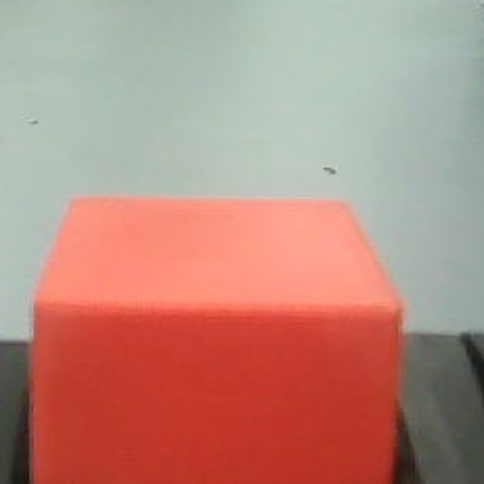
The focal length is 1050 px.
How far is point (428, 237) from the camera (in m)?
2.078
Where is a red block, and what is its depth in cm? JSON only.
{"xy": [216, 338], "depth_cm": 9.3}
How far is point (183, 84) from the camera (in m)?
2.764
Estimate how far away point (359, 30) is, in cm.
317.1
